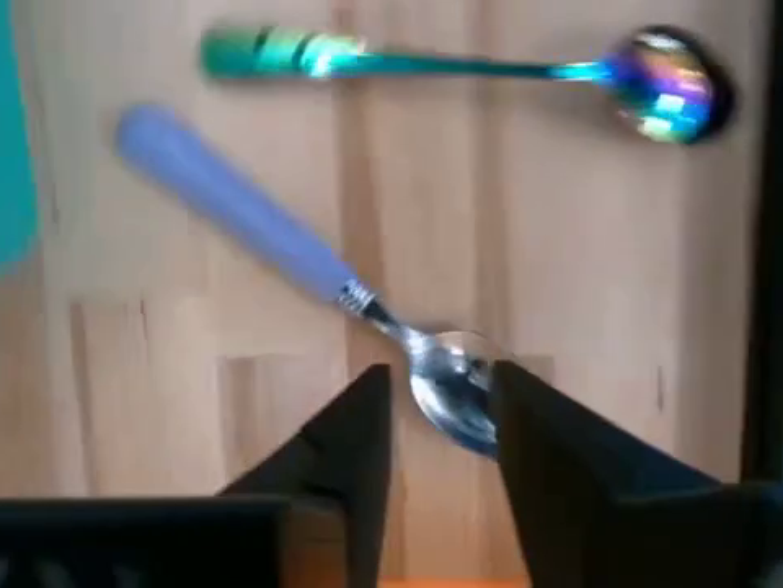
Operator: Suppose you trimmed away the left half of the picture. Would most of the purple-handled silver spoon at (261, 213) remain?
Robot: no
Operator: Would a coin placed midway between the purple-handled silver spoon at (261, 213) and the green handle at (465, 66) be on the left of the green handle at (465, 66) in the photo?
Robot: yes
